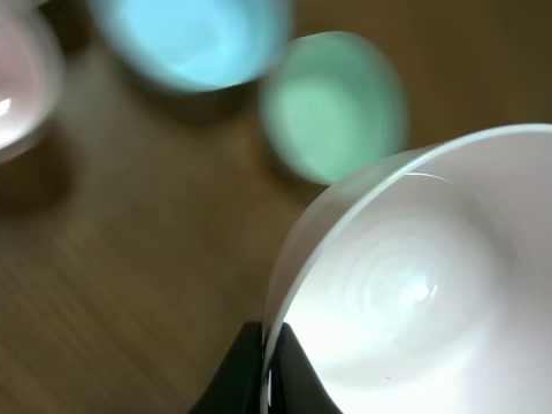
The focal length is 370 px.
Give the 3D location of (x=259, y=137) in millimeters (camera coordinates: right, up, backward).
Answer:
(-14, 56, -303)

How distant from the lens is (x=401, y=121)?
380mm

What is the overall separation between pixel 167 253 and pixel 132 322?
2.05 inches

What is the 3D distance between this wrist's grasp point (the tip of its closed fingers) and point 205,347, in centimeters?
20.2

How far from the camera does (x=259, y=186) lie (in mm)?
302

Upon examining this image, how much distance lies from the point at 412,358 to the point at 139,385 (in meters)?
0.20

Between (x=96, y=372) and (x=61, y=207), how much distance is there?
0.11m

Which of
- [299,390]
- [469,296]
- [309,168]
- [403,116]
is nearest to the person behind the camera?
[299,390]

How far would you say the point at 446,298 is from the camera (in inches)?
5.57

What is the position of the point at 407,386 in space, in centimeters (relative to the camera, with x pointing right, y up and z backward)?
(5.0, -6.9, -14.2)

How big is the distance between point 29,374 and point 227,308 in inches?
5.21

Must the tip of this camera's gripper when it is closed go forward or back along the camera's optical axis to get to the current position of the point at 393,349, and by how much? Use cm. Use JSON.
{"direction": "forward", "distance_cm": 4.7}

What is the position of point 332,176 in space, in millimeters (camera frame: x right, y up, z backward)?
(50, 27, -328)

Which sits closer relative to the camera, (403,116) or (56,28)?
(56,28)

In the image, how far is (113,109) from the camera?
251mm

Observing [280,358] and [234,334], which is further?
[234,334]

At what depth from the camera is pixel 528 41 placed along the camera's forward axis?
0.49 m

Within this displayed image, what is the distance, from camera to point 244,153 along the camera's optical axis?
296 millimetres

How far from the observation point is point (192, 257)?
0.901ft

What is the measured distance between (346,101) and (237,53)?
0.348 ft

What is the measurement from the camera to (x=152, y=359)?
260mm

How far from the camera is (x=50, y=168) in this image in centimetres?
23.3

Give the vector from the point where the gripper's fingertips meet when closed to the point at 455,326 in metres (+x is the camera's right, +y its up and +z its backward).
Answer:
(0.071, -0.012, -0.048)

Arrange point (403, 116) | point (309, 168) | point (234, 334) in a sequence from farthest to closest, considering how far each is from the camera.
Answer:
point (403, 116) → point (309, 168) → point (234, 334)

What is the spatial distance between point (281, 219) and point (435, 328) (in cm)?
18.0

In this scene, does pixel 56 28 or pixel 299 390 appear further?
pixel 56 28

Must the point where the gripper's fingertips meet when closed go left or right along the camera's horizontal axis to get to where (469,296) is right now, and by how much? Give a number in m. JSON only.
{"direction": "right", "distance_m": 0.076}
